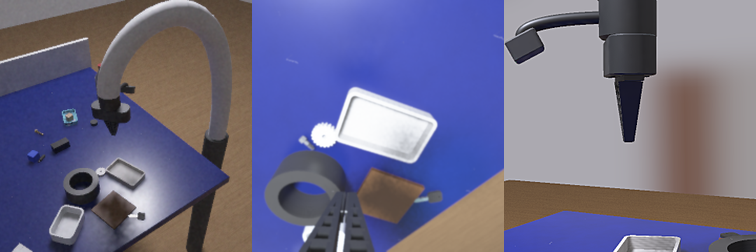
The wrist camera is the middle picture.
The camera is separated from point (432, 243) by 183.1 cm.
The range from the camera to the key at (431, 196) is 35.1 cm.
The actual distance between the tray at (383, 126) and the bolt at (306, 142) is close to 11.6 cm.
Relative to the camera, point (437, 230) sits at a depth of 174.5 cm.
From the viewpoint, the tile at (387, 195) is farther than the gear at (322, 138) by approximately 6.3 cm.
